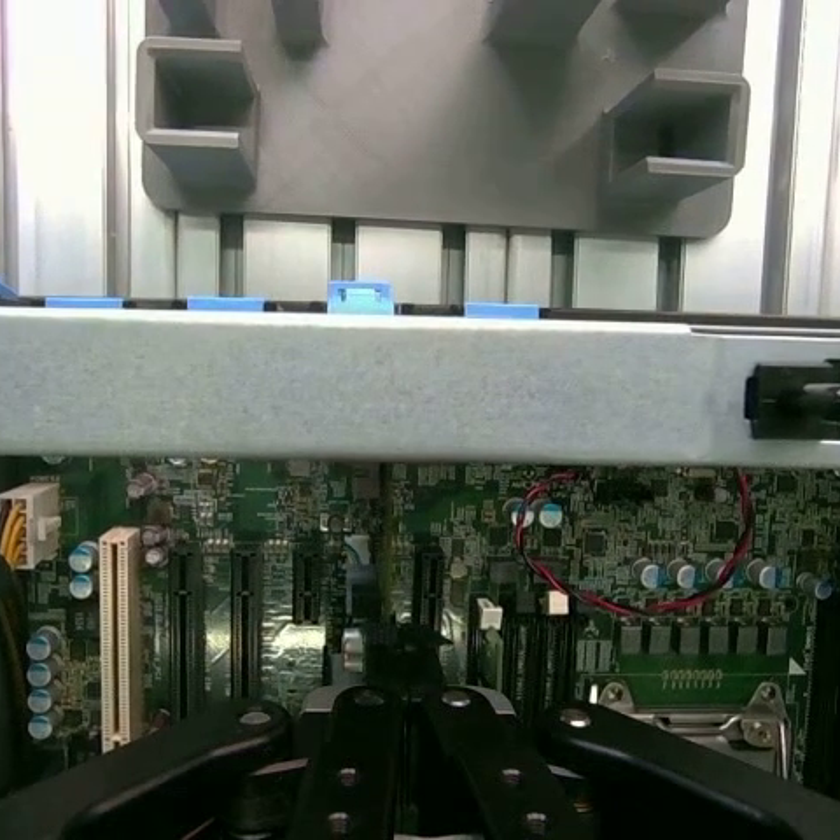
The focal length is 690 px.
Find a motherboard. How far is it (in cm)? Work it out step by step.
Position in the image: (258, 550)
Edge pixels: (28, 611), (815, 622)
Apparent span = √((815 - 28)² + (622 - 611)²) = 787 px
Physical span ≈ 27.4 cm
Depth = focal length · physical span / apparent span = 690 · 27.4 / 787 = 24.0 cm
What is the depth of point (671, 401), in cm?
8.1
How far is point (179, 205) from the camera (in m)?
0.237
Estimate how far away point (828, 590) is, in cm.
24.0
